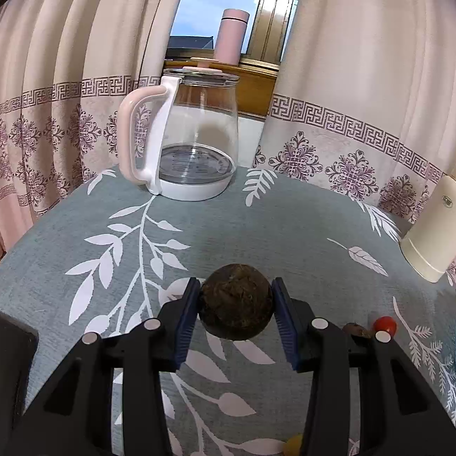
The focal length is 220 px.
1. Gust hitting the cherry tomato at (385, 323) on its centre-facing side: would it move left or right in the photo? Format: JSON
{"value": "right"}
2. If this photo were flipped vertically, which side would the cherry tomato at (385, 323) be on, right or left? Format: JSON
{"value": "right"}
